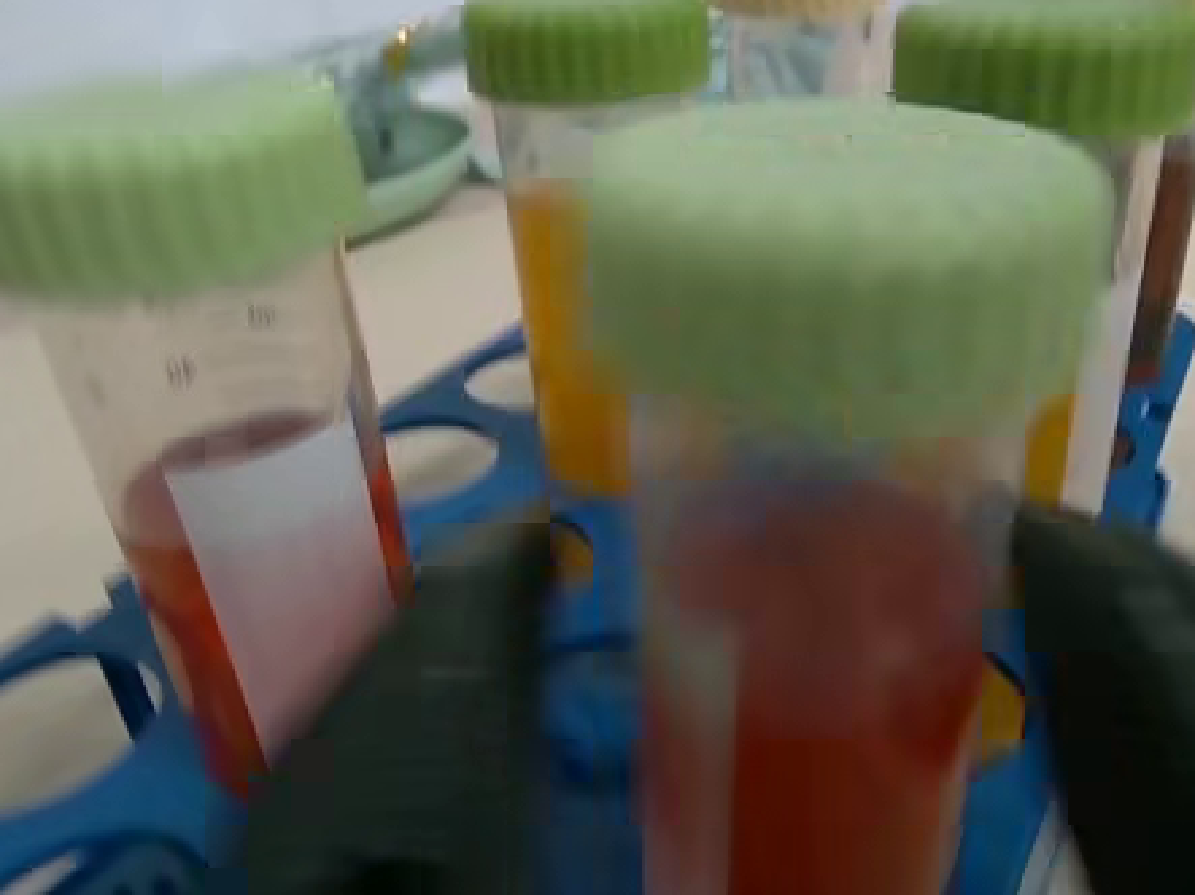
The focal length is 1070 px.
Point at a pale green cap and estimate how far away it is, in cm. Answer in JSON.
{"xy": [832, 268], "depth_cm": 6.9}
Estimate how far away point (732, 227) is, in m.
0.071
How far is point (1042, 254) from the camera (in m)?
0.073
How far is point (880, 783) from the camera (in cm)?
9.5
